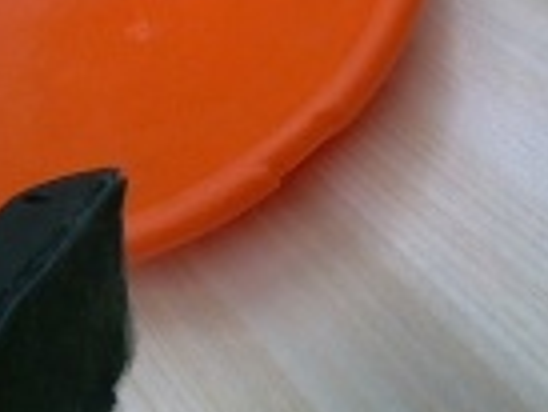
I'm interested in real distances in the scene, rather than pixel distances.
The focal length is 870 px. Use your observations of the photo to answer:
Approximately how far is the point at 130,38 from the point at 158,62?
12 mm

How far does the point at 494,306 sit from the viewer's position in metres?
0.157

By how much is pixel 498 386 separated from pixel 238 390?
0.049 meters

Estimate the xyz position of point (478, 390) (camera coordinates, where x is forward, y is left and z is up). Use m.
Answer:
(0.151, -0.036, -0.032)

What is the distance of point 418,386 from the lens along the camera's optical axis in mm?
155

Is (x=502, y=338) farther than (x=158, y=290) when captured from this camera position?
No

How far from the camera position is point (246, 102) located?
0.632ft

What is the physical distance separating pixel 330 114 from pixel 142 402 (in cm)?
6.7

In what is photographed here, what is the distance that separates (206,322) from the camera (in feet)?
0.580

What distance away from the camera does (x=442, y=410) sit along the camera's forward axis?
15.2cm

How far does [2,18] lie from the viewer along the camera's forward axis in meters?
0.228

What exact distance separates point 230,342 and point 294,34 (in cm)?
7.2

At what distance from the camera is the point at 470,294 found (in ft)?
0.525

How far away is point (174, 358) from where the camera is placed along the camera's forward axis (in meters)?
0.175

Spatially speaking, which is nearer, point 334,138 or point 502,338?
point 502,338

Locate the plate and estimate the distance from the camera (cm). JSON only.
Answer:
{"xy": [130, 26], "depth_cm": 21.7}

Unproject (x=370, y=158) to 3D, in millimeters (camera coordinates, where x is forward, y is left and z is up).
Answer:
(182, -21, 10)

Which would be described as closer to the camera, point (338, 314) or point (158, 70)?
point (338, 314)
